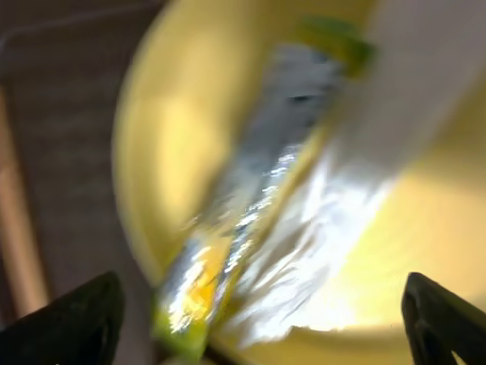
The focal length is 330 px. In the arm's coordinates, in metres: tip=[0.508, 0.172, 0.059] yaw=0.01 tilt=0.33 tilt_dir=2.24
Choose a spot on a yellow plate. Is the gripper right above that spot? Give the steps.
Yellow plate: at (479, 224)
Where the gripper would land: (282, 245)
Offset right in the picture ≈ 0.079 m
Offset up in the picture ≈ 0.011 m
Picture right, in the arm's axes = (cos(yaw), sin(yaw)) = (cos(0.01), sin(0.01)) = (1.000, 0.010)
Picture up, in the arm's axes = (-sin(yaw), cos(yaw)) = (-0.010, 1.000)
Move = offset right × picture right + offset up × picture up = 0.079 × (1.000, 0.010) + 0.011 × (-0.010, 1.000) = (0.079, 0.012) m
New position = tip + move = (0.508, 0.172) + (0.079, 0.012) = (0.587, 0.184) m
Distance to move = √(0.079² + 0.012²) = 0.080 m
Lined up (within 0.02 m)? 0.080 ≥ 0.02, so no
